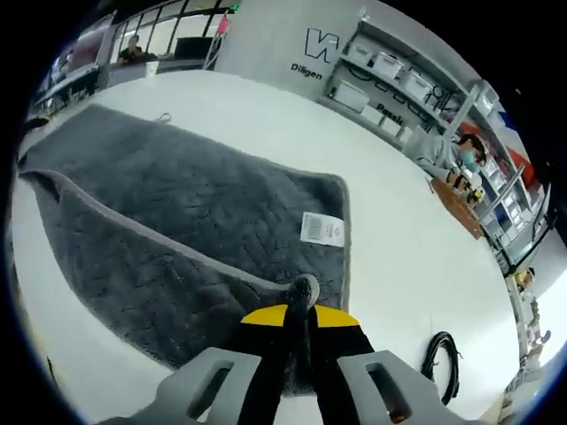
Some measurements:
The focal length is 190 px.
(1) I'd like the distance from the camera to the spot at pixel (x=259, y=96). Measure in centimeters.
Solution: 55.3 centimetres.
(2) What's the range from the camera to the spot at pixel (x=365, y=186)? Measure in centimeters.
Solution: 33.6 centimetres.
(3) Report the depth value at the spot at pixel (x=162, y=332). Measure in centimeters.
Solution: 8.1 centimetres.
(4) Estimate depth: the spot at pixel (x=223, y=231). Measure in centimeters.
Solution: 15.3 centimetres.
(5) The spot at pixel (x=387, y=222) is how far from the camera? Measure in centimeters.
Solution: 28.0 centimetres.
(6) From the camera's viewpoint, is the spot at pixel (x=298, y=230) closer in than the spot at pixel (x=193, y=235)? True or false?
Solution: False.
